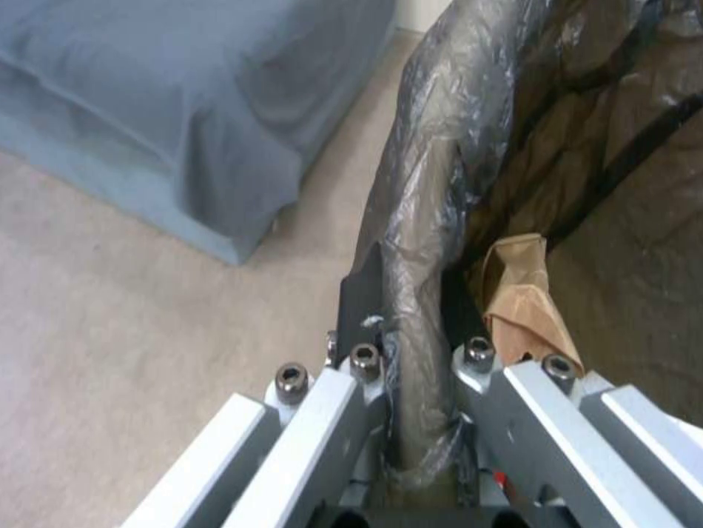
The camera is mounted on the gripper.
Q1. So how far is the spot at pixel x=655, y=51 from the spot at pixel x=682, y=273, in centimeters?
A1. 9.9

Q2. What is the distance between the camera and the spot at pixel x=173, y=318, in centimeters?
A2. 62.2

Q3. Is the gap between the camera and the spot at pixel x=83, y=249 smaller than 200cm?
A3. yes

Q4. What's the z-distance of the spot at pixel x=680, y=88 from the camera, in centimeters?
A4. 17.1

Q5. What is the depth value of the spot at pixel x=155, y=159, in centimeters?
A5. 55.7

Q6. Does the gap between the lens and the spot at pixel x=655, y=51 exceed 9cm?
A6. yes

